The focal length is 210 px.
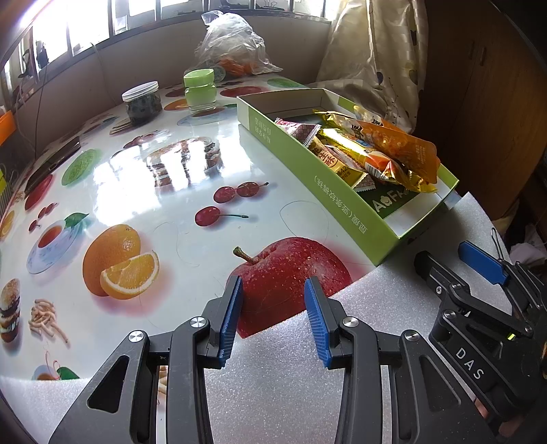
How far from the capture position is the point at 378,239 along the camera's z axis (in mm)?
125

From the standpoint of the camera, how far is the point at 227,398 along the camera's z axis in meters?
0.082

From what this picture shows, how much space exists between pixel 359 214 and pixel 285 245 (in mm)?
56

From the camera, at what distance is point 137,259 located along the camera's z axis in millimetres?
133

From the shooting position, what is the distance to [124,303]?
11.3 cm

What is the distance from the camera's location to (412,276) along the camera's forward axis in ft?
0.412

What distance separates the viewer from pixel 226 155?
20.7 cm

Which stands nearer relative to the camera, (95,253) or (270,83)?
(95,253)

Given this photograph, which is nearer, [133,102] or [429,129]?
[133,102]

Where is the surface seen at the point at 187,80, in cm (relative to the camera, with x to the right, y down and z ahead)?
(-13.3, -23.5, 25.2)

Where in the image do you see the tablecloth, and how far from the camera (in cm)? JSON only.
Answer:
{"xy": [178, 191], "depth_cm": 17.5}

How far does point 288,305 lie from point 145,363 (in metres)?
0.087

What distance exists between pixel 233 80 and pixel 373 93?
426 mm

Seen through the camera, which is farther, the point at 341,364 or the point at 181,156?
the point at 181,156

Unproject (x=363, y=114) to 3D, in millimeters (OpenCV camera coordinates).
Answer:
(112, -141, 212)

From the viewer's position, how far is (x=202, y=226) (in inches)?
6.02

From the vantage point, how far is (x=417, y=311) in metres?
0.110

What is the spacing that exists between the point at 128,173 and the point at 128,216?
0.072 metres
